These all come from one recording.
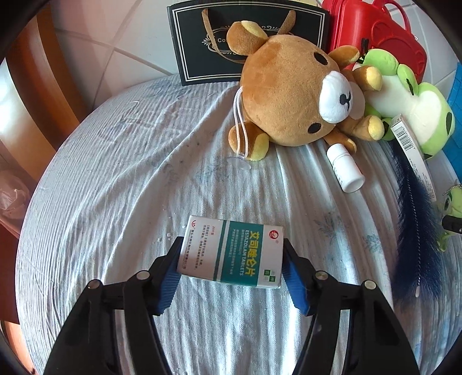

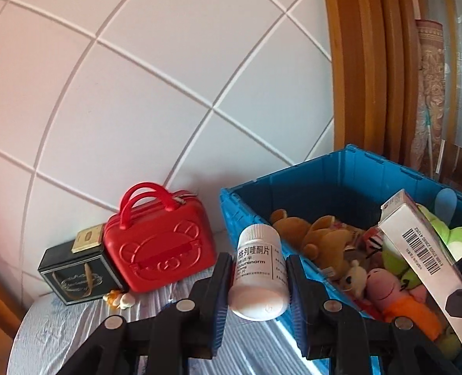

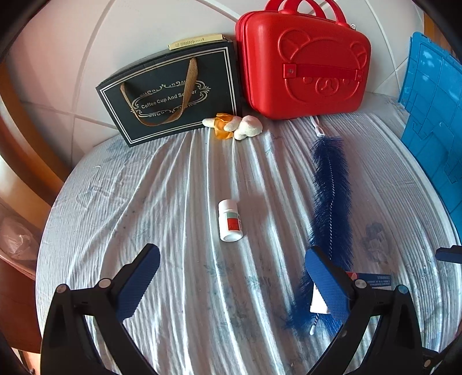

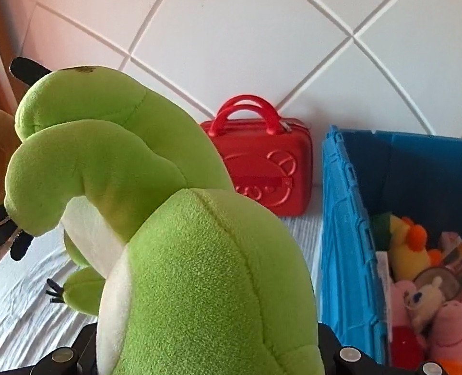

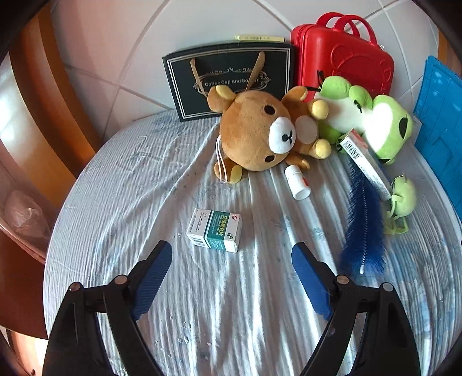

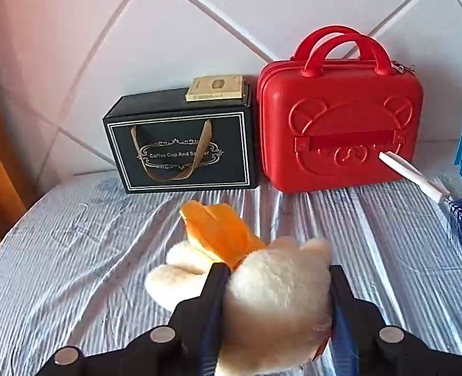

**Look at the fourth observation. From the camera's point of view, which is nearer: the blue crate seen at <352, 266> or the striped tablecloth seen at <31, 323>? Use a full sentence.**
For the blue crate seen at <352, 266> versus the striped tablecloth seen at <31, 323>, closer to the camera is the blue crate.

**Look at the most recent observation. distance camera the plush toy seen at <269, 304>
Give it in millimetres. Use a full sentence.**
The plush toy seen at <269, 304> appears at a camera distance of 97mm.

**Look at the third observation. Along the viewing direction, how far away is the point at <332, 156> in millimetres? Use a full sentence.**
The point at <332, 156> has a depth from the camera of 271mm.

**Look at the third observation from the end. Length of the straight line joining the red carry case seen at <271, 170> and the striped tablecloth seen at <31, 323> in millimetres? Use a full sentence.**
The real-world distance between the red carry case seen at <271, 170> and the striped tablecloth seen at <31, 323> is approximately 693mm.

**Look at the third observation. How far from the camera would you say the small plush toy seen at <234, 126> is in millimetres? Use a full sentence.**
Looking through the camera, the small plush toy seen at <234, 126> is about 299mm away.

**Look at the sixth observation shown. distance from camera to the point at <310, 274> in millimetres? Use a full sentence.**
The point at <310, 274> has a depth from the camera of 105mm.

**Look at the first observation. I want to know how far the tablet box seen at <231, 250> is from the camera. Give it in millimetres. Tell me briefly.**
The tablet box seen at <231, 250> sits 92mm from the camera.

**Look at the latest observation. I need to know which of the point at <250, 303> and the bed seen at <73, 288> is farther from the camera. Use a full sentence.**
Seen from the camera, of the point at <250, 303> and the bed seen at <73, 288> the further one is the bed seen at <73, 288>.

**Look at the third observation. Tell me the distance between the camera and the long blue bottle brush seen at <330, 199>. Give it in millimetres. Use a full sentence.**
The long blue bottle brush seen at <330, 199> has a depth from the camera of 231mm.

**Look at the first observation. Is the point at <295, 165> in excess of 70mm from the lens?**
Yes

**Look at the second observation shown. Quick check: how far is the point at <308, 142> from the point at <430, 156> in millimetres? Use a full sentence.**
Measured point to point, the point at <308, 142> and the point at <430, 156> are 776mm apart.

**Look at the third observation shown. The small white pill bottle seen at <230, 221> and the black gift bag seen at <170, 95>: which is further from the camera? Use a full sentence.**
Measured from the camera, the farther of the small white pill bottle seen at <230, 221> and the black gift bag seen at <170, 95> is the black gift bag.

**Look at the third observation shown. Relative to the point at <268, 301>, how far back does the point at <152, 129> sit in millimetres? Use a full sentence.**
The point at <152, 129> sits deeper in the scene than the point at <268, 301>, by 169mm.

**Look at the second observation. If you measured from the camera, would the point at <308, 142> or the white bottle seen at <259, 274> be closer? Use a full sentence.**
Of the two, the point at <308, 142> and the white bottle seen at <259, 274>, the one nearest the camera is the white bottle seen at <259, 274>.

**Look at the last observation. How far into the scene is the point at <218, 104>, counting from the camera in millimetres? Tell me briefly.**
The point at <218, 104> is at a depth of 550mm.

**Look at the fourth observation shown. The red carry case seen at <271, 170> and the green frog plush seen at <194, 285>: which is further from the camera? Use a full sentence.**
Depth comparison of the red carry case seen at <271, 170> and the green frog plush seen at <194, 285>: the farther is the red carry case.

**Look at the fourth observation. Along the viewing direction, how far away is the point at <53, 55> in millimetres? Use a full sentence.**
Relative to the camera, the point at <53, 55> sits at a depth of 780mm.

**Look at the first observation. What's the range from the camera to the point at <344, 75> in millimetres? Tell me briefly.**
The scene depth at the point at <344, 75> is 136mm.

